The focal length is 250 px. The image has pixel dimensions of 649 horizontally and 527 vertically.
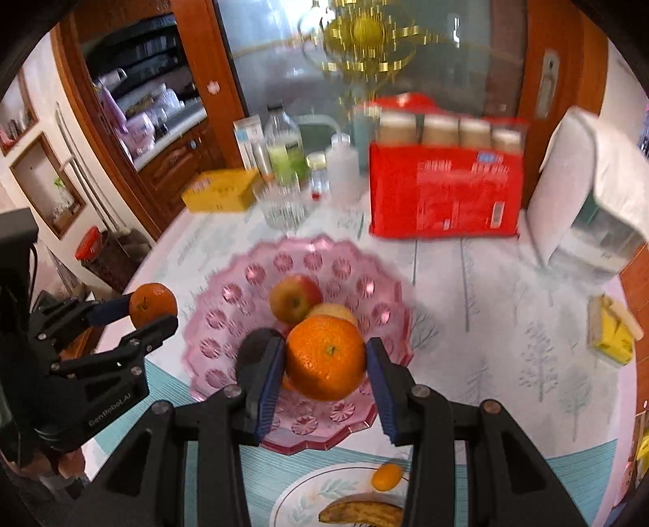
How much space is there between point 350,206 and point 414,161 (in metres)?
0.183

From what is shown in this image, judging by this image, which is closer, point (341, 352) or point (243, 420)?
point (243, 420)

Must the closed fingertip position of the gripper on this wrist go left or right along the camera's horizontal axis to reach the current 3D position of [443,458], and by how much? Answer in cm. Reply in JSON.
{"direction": "right", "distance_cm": 3.0}

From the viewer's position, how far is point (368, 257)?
311 mm

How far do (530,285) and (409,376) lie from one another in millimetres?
398

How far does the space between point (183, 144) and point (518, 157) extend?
5.172ft

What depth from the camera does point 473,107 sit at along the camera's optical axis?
1.129ft

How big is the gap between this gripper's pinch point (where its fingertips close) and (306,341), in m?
0.019

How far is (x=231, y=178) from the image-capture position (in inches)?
20.06

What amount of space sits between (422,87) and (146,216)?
1289mm

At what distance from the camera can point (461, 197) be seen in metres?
0.327

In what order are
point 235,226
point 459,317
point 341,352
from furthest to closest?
1. point 235,226
2. point 459,317
3. point 341,352

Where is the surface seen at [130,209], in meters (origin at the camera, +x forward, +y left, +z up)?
(0.945, 0.998, 0.358)

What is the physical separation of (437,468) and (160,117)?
166.2 centimetres

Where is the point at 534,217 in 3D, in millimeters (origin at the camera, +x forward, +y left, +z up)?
(350, -413, 123)

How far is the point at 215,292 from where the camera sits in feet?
1.053

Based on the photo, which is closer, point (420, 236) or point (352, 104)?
point (420, 236)

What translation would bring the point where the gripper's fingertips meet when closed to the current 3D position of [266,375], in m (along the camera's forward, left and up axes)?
(-0.041, 0.024, -0.001)

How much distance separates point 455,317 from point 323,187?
1.186 ft

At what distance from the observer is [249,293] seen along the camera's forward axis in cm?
34.5

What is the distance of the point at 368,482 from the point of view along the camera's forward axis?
0.216 meters

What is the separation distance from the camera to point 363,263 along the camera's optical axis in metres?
0.315

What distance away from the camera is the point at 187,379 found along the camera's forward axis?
31.0cm

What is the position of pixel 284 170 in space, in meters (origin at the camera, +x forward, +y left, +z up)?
(0.463, 0.083, 0.220)

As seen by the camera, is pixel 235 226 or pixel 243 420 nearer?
pixel 243 420

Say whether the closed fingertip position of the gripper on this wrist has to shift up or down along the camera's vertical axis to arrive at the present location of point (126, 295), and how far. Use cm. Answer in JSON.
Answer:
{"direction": "up", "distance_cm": 2.2}

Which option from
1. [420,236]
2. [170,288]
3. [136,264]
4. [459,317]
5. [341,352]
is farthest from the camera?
[136,264]
